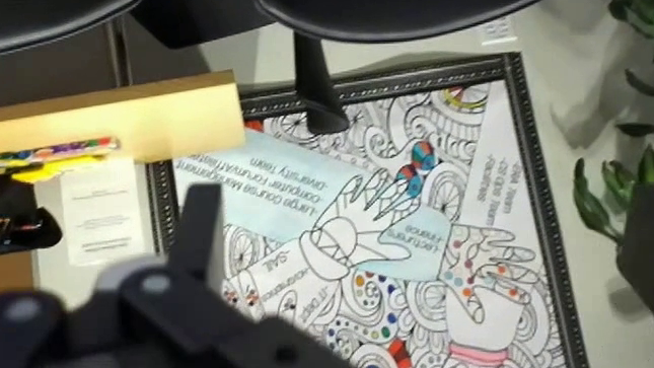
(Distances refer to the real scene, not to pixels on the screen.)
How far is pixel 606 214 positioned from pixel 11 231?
1919 mm

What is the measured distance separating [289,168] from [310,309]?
1.622 feet

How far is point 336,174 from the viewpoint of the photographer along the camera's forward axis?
2.652m

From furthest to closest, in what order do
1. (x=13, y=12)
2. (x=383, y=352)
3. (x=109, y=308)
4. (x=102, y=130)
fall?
(x=383, y=352) → (x=102, y=130) → (x=13, y=12) → (x=109, y=308)

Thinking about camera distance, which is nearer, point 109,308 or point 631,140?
point 109,308

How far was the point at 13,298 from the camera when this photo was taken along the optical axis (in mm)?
106

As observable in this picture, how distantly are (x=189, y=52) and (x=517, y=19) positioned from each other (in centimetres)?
117.8

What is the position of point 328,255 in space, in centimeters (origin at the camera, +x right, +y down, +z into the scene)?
(0.0, 24.8, 262.9)

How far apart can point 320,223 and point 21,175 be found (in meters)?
1.023

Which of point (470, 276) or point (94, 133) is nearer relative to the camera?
point (94, 133)

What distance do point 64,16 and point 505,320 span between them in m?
2.136

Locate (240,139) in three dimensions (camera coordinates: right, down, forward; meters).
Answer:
(-0.276, -0.143, 2.353)

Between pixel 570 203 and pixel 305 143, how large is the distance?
94.1cm

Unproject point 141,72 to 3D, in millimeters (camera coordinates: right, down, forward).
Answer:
(-580, -349, 2274)

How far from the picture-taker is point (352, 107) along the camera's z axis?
267.4 centimetres

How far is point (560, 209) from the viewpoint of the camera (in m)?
2.645

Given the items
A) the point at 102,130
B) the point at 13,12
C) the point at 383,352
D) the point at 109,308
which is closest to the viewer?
the point at 109,308

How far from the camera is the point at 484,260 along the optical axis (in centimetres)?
264.0

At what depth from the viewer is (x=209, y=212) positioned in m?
0.141

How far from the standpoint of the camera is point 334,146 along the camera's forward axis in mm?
2661

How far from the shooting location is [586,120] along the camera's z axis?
8.692 ft

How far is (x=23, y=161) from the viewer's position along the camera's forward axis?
195.9 centimetres

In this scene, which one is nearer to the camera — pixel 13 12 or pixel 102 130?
pixel 13 12
